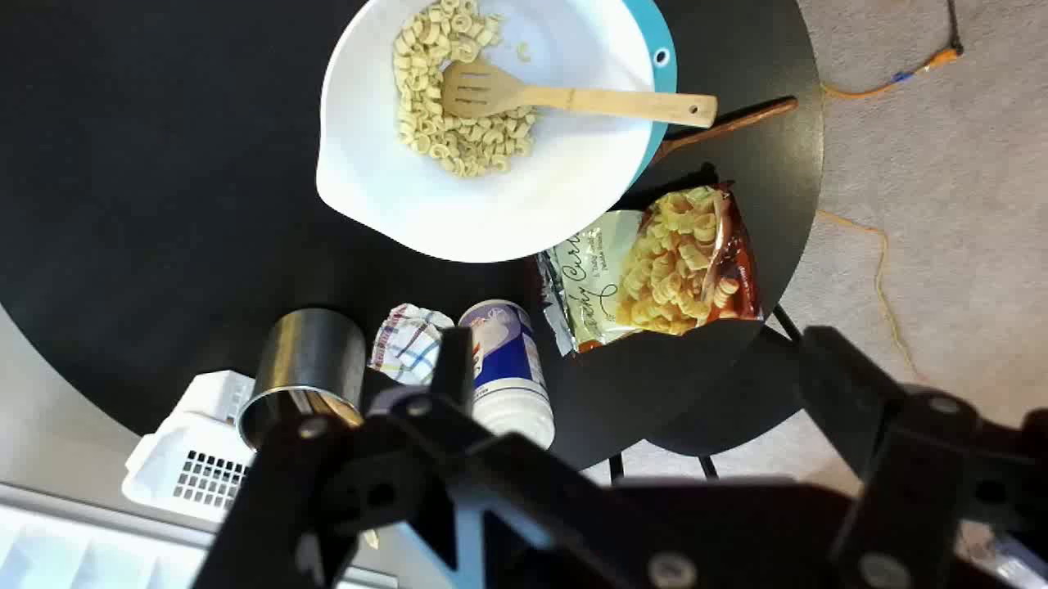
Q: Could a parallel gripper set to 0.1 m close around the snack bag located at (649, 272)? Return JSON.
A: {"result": false}
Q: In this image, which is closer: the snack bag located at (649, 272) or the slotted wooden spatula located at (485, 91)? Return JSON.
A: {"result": "slotted wooden spatula"}
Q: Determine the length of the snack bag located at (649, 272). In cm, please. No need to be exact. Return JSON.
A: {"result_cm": 28}
